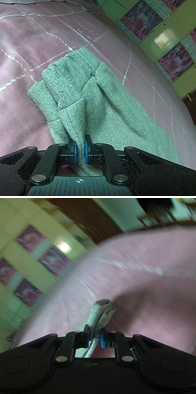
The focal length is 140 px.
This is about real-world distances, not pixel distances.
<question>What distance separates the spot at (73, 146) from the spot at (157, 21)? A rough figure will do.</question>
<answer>2103 mm</answer>
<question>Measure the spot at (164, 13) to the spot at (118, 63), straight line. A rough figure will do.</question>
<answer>1773 mm</answer>
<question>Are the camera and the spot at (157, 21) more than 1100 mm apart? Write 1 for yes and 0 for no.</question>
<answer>1</answer>
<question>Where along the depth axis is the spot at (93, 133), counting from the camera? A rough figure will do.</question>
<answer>166 mm</answer>
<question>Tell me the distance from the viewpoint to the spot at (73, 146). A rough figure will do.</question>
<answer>109 mm</answer>
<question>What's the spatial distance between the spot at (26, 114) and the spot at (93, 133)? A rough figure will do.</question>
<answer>82 mm</answer>
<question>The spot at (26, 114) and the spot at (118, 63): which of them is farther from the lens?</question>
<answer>the spot at (118, 63)</answer>
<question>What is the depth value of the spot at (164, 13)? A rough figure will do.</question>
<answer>1542 mm</answer>
